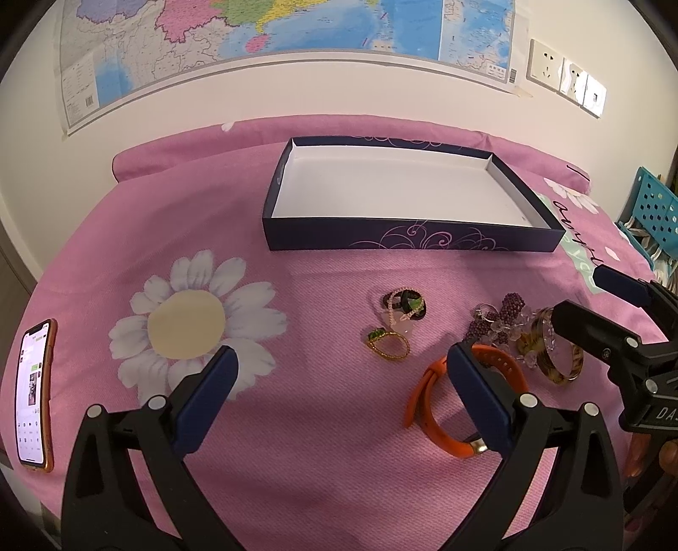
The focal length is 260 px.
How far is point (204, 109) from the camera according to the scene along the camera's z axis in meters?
0.325

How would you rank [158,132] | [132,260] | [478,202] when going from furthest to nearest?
[158,132]
[478,202]
[132,260]

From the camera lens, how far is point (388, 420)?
121 millimetres

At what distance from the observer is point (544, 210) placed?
0.226m

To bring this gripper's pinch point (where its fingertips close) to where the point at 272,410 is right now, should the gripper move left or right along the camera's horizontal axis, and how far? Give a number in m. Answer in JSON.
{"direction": "left", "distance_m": 0.037}

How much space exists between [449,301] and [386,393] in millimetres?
82

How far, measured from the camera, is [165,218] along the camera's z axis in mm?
233

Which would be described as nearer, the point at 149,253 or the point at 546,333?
the point at 546,333

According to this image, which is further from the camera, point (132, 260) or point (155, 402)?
point (132, 260)

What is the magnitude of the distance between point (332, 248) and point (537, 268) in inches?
7.72

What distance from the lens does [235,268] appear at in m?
0.189

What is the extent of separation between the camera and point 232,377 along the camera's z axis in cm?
10.0

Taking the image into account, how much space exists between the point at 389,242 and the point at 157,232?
22.7 centimetres

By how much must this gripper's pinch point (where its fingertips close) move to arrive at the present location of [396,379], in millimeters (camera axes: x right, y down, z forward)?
(31, 25, 6)

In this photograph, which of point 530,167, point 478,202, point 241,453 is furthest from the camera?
point 530,167

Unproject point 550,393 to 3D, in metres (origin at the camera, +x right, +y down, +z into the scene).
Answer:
(0.142, 0.081, 0.120)

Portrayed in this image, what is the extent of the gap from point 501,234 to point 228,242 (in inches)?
9.35

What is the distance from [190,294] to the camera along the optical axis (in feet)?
0.558

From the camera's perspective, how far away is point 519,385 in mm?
115

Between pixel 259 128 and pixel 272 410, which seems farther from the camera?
pixel 259 128

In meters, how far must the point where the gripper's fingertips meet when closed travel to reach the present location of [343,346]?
0.022

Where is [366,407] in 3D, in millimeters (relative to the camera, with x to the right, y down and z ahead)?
(13, 71, 126)

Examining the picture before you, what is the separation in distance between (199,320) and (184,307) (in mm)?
19

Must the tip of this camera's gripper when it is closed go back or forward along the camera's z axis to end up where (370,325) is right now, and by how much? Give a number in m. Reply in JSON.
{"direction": "forward", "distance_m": 0.031}

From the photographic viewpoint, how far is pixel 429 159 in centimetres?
32.2

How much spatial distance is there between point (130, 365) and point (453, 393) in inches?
8.17

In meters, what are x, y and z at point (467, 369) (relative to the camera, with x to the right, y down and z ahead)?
(0.048, 0.037, 0.087)
